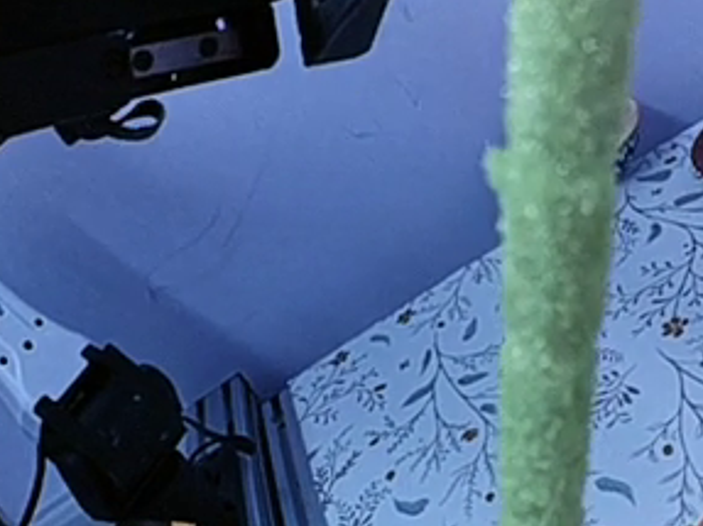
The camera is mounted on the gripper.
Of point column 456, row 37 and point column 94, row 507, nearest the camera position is point column 94, row 507.
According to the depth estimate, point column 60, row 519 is 718mm from the camera.
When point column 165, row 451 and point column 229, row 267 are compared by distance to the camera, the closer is point column 165, row 451.
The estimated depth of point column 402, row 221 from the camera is 738mm.
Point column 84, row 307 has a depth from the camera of 715mm.
